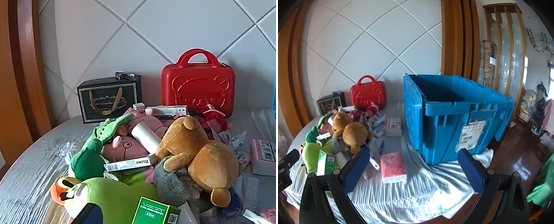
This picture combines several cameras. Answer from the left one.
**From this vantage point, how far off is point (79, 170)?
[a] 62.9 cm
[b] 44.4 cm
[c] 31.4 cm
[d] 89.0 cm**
b

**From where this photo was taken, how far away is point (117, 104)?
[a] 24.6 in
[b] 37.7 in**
b

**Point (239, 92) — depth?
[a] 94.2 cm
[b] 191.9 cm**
a

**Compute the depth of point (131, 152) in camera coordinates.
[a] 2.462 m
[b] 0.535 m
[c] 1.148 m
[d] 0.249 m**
b

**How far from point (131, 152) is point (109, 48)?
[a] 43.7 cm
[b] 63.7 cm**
b

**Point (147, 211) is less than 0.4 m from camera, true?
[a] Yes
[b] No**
a

